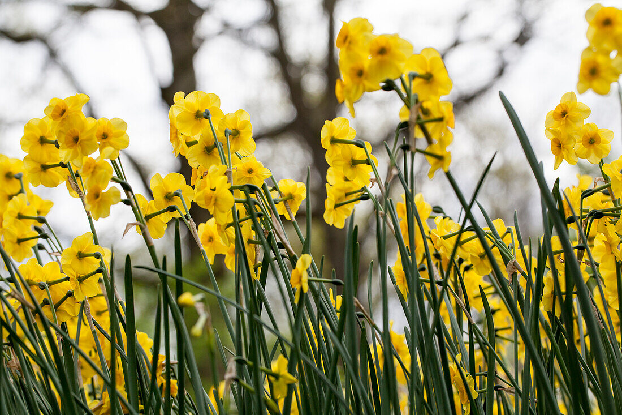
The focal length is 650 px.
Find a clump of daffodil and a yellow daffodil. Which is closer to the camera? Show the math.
Clump of daffodil: pixel (575, 133), depth ≈ 60.5 cm
Yellow daffodil: pixel (428, 75), depth ≈ 46.2 cm
Compare the depths: 46.2 < 60.5
Answer: yellow daffodil
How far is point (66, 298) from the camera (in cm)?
60.7
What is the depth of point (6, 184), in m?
0.597
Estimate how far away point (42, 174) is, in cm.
61.1
